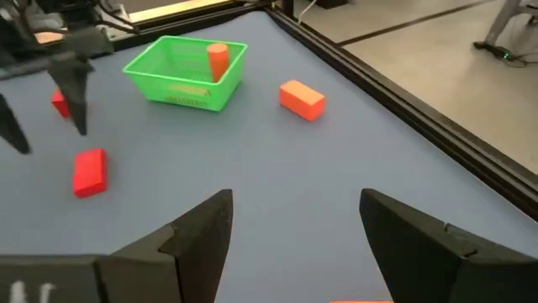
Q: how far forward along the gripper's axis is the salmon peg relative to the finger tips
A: 0.323 meters
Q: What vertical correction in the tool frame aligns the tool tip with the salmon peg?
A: 0.041 meters up
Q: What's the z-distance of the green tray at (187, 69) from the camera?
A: 0.458 meters
